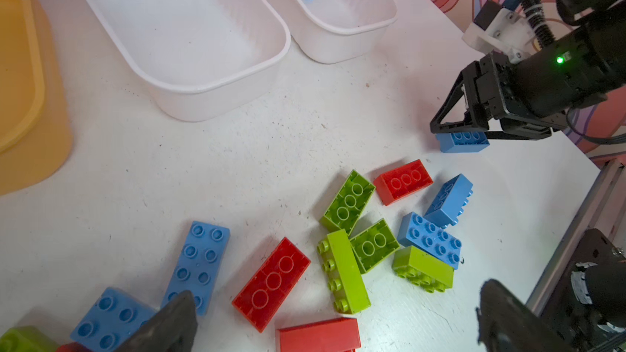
If this image were projected onto a thin screen and watched from in front of the screen, would the on-edge lime green brick at pixel (345, 283) appear to the left or right of the studs-up blue brick at pixel (207, 239)? Answer: Right
If the gripper were lined up over the studs-up blue brick at pixel (207, 239) but meant to reach the on-edge lime green brick at pixel (345, 283), which way should it shift in the image, right or left? Answer: Right
